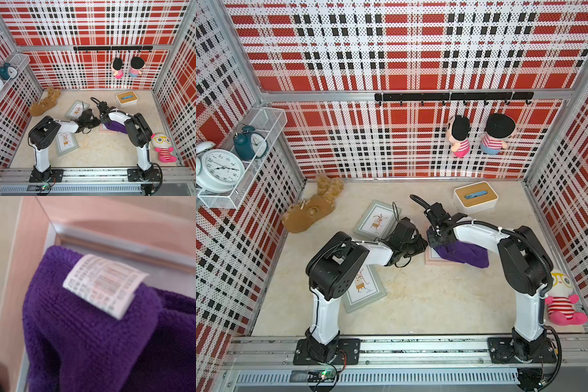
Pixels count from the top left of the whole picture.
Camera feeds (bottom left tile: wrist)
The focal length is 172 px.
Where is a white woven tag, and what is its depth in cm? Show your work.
Position in the image: (104, 286)
Endpoints: (76, 263), (133, 297)
Apparent size = √((133 - 76)² + (297 - 263)²) = 66 px
Real size ≈ 2.6 cm
Distance = focal length · real size / apparent size = 172 · 2.6 / 66 = 6.8 cm
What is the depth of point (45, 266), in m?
0.085
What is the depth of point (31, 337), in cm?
8.6
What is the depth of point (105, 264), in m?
0.070
